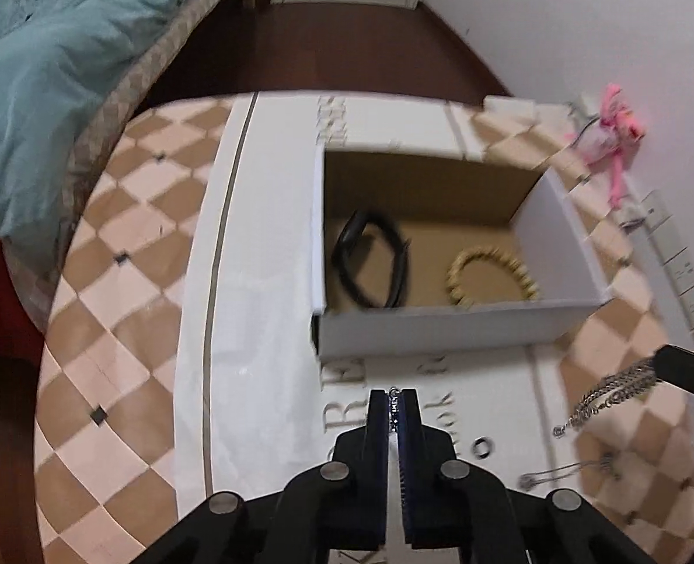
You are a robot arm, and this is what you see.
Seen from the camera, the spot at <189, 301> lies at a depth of 23.4 cm.
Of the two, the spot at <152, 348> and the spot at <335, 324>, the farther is the spot at <152, 348>.
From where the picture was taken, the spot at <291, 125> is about 33.8 cm away.
